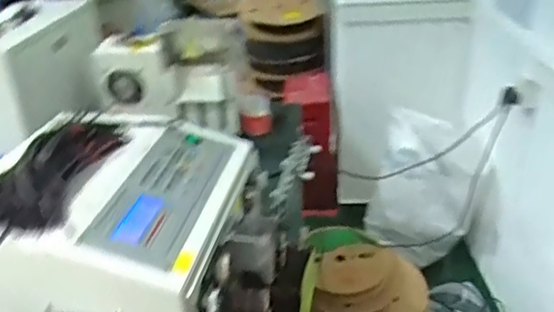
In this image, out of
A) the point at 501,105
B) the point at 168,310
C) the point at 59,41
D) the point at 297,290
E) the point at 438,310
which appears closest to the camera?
the point at 168,310

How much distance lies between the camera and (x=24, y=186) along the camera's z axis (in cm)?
75.9

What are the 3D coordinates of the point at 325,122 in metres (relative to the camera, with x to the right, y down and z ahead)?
(0.180, -0.126, 2.183)

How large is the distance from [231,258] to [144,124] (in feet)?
1.096

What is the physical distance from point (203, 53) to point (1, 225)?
846mm

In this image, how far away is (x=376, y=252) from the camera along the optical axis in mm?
1731

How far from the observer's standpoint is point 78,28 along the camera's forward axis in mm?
1646

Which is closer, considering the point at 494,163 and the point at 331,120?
the point at 494,163

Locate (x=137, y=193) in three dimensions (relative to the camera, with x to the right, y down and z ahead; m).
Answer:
(-0.206, 0.055, 0.851)

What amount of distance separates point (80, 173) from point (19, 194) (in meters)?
0.100

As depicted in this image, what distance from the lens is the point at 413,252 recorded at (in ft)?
6.025

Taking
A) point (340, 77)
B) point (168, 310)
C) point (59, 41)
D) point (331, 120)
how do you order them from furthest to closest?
point (340, 77) > point (331, 120) > point (59, 41) > point (168, 310)

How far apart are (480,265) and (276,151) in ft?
3.121

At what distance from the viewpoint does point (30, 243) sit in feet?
2.483

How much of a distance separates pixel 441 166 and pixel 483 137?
0.515 feet

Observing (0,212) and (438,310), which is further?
(438,310)

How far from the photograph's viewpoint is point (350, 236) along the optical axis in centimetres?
173.7

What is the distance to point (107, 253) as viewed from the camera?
0.745 meters

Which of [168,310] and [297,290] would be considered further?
[297,290]

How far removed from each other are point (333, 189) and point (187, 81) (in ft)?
2.732

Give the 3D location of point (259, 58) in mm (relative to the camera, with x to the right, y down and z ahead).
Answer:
(-77, -427, 2536)

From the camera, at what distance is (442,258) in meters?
1.967

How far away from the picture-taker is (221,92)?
61.85 inches
